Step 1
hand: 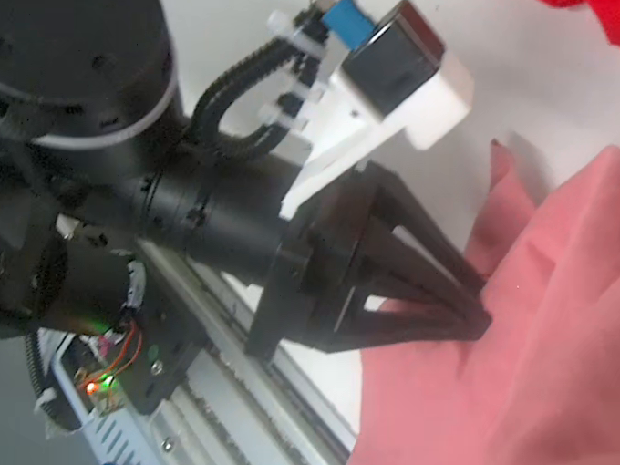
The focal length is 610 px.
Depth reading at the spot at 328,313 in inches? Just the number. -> 11.0
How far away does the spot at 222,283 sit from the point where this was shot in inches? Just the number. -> 19.8
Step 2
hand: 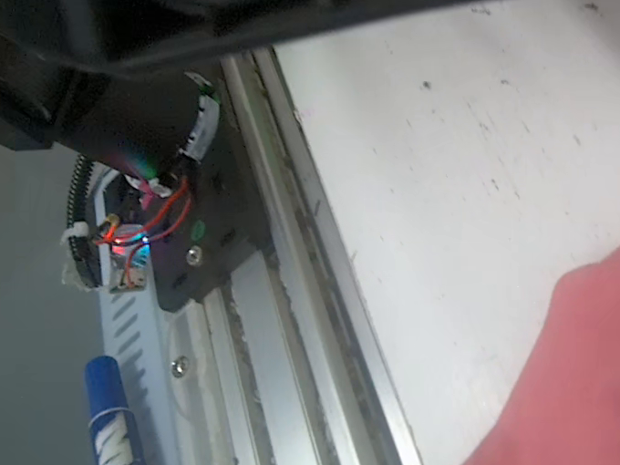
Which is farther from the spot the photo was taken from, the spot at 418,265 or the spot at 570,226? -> spot at 418,265
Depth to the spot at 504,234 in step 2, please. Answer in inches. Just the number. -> 9.1
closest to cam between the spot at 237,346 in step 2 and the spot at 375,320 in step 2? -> spot at 375,320 in step 2
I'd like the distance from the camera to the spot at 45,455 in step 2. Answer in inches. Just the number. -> 15.3
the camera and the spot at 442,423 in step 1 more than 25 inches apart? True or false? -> false
